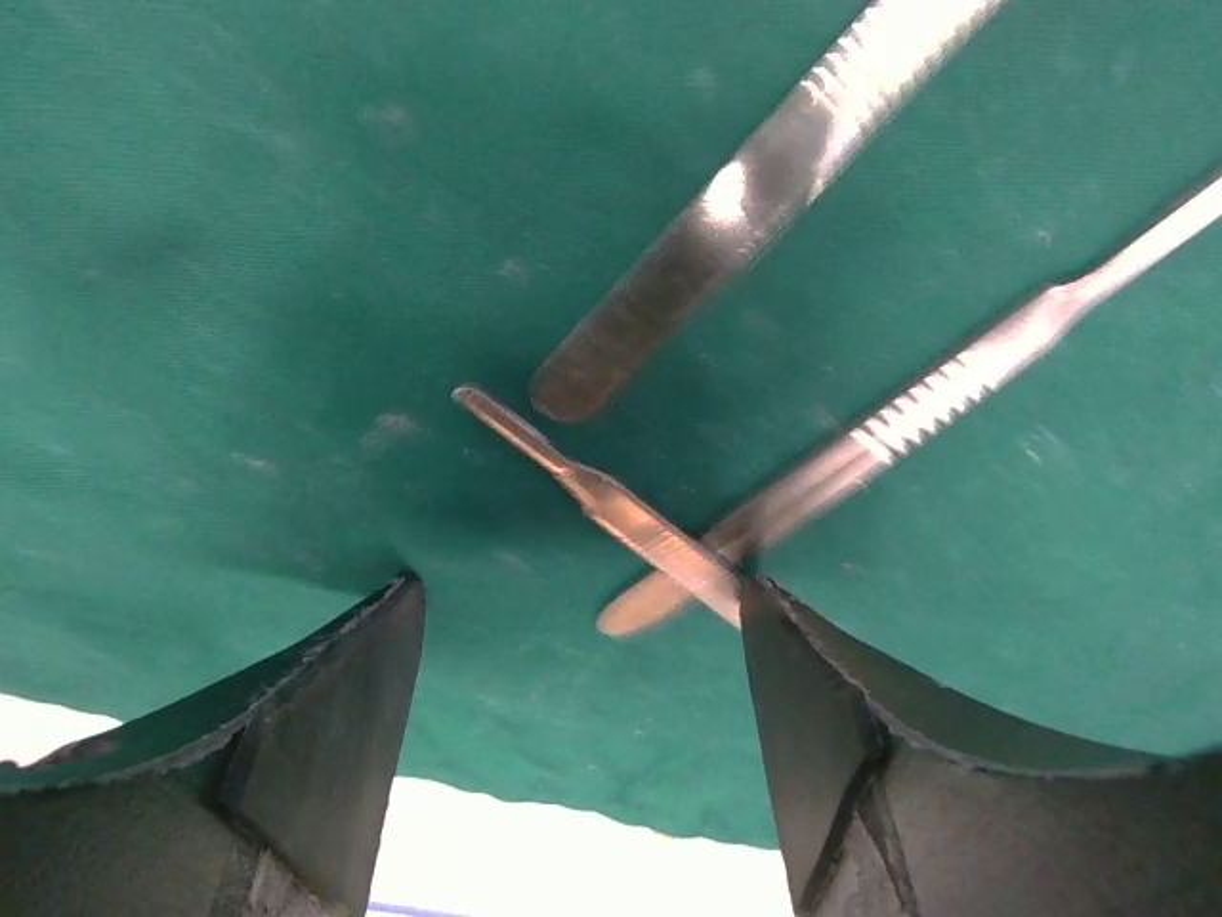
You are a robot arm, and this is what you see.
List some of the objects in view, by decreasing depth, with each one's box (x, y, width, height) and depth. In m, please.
- metal scalpel handle: [453, 386, 286, 241]; 0.135 m
- metal scalpel handle: [598, 176, 624, 460]; 0.120 m
- green cloth: [0, 0, 1222, 842]; 0.103 m
- metal scalpel handle: [531, 0, 473, 420]; 0.088 m

